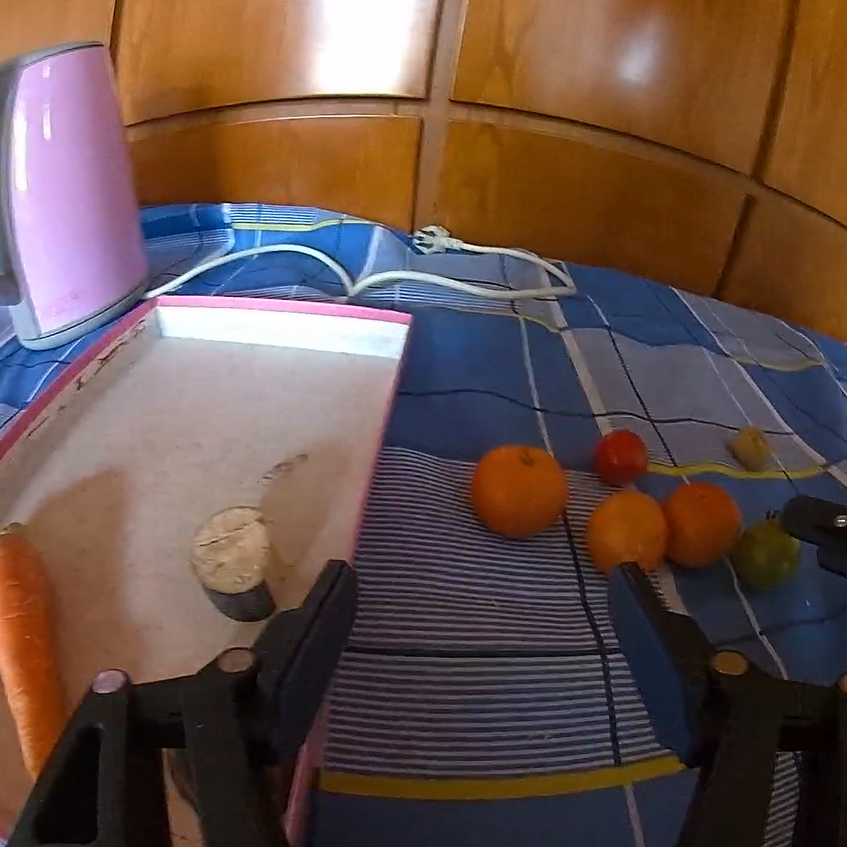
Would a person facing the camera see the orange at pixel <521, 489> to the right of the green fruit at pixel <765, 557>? yes
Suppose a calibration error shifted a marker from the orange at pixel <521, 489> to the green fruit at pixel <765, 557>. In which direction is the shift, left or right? right
